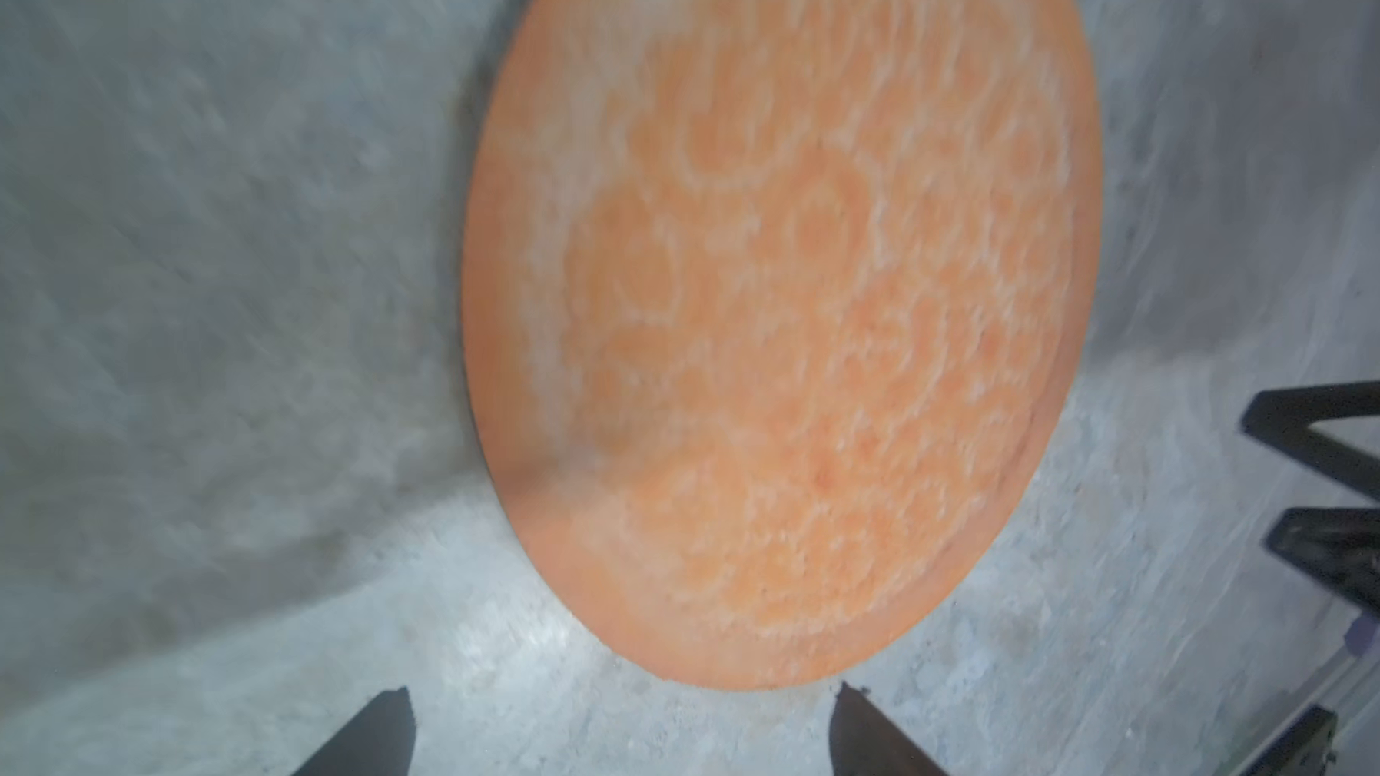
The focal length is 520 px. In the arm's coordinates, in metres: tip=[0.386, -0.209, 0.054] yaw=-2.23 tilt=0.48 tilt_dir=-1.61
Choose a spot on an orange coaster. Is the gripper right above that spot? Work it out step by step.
Orange coaster: at (784, 228)
Spot straight below the gripper: (568, 583)
Offset right in the picture ≈ 0.060 m
Offset up in the picture ≈ 0.083 m
Picture right, in the arm's axes = (cos(yaw), sin(yaw)) = (cos(-2.23), sin(-2.23)) = (-0.612, -0.790)
Picture up, in the arm's axes = (-sin(yaw), cos(yaw)) = (0.790, -0.612)
Move = offset right * picture right + offset up * picture up = 0.060 * (-0.612, -0.790) + 0.083 * (0.790, -0.612) = (0.029, -0.098) m
Goal = tip + move = (0.386, -0.209) + (0.029, -0.098) = (0.415, -0.307) m
Distance to move = sqrt(0.029^2 + (-0.098)^2) = 0.102 m
Lined up (within 0.02 m)? 0.102 >= 0.02, so no
